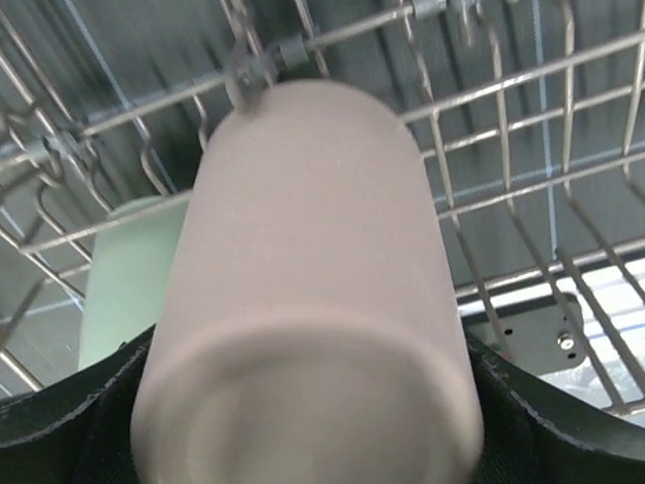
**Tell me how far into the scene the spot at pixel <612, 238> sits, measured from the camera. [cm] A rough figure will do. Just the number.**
34

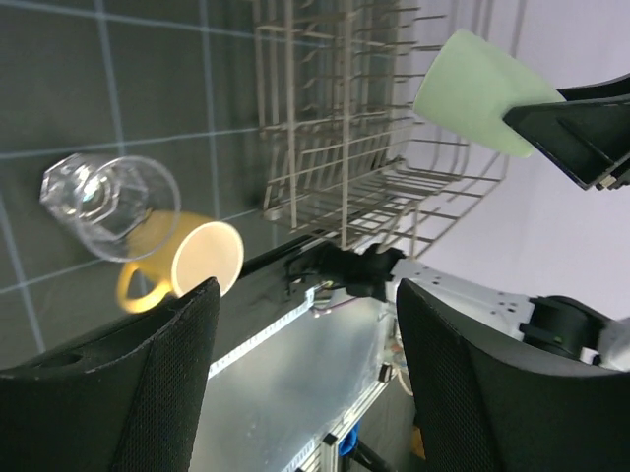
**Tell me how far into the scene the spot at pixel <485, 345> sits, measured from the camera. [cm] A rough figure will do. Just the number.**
8

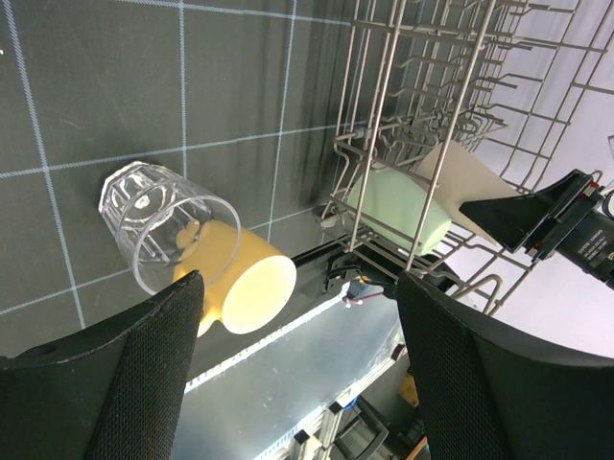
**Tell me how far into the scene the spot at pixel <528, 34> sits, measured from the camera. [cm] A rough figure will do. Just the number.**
61

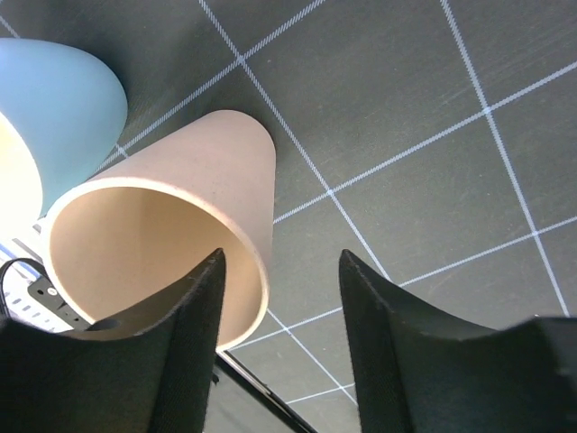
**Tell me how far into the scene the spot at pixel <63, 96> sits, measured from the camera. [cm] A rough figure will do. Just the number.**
16

